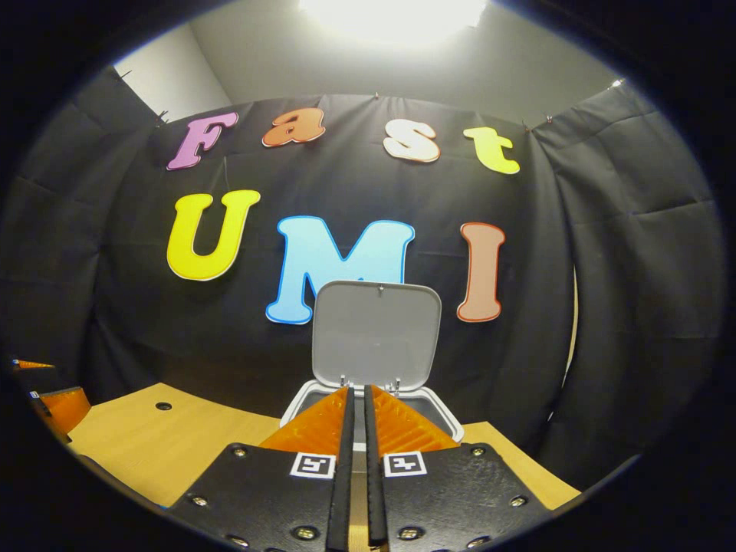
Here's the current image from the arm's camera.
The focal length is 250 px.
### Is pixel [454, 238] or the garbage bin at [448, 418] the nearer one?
The garbage bin at [448, 418]

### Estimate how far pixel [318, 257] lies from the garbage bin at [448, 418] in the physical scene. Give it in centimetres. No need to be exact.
47 cm

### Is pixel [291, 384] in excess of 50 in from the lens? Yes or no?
No

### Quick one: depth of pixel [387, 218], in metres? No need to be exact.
0.61 m

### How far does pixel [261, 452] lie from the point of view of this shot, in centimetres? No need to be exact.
6 cm

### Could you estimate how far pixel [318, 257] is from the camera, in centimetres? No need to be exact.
57 cm

